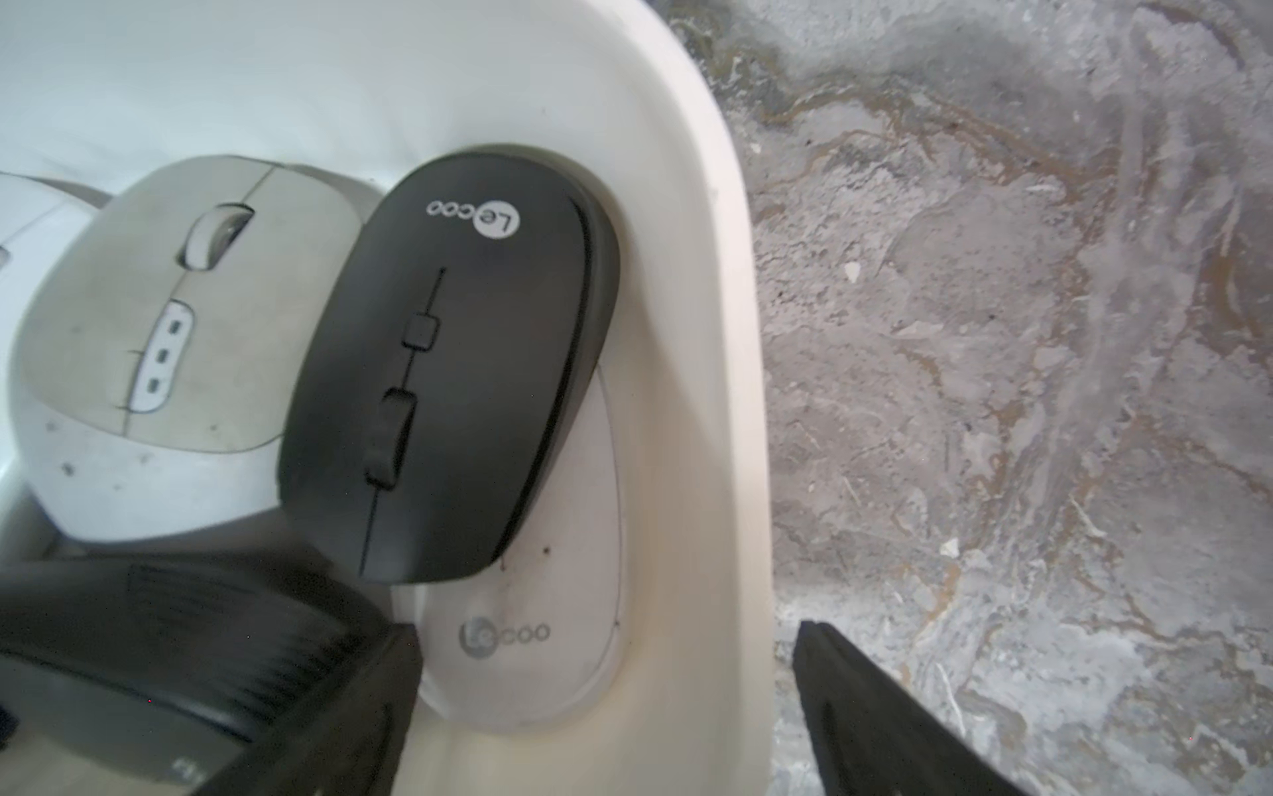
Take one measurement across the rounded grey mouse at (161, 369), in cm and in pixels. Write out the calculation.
Real span ~ 8.5 cm
Opposite edges: (110, 543), (226, 156)
Span in pixels = sqrt((226 - 110)**2 + (543 - 156)**2) = 404 px
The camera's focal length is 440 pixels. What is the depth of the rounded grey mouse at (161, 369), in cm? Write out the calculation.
Depth = focal length * real span / span in pixels = 440 * 8.5 / 404 = 9.3 cm
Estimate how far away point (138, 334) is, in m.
0.10
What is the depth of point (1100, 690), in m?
0.14
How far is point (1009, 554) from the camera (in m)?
0.14
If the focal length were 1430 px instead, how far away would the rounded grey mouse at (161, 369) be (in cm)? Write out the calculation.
Depth = focal length * real span / span in pixels = 1430 * 8.5 / 404 = 30.1 cm
